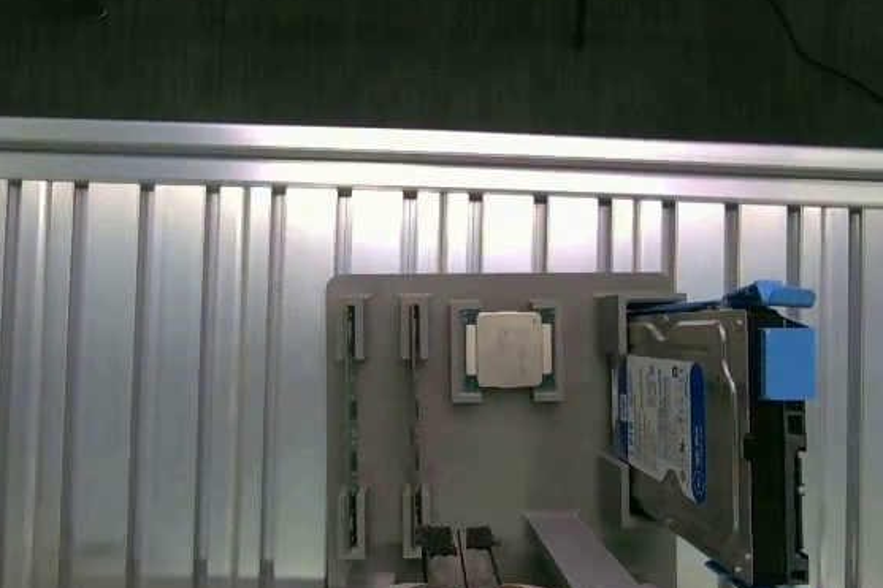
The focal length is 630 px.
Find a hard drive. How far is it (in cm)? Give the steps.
Position in the image: (710, 408)
Endpoints: (709, 557), (716, 308)
Size in pixels = sqrt((716 - 709)**2 + (557 - 308)**2) = 249 px
Real size ~ 10.1 cm
Depth = focal length * real size / size in pixels = 630 * 10.1 / 249 = 25.6 cm
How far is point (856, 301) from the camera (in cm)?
39.0
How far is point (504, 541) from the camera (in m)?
0.367
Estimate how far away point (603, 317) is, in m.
0.361
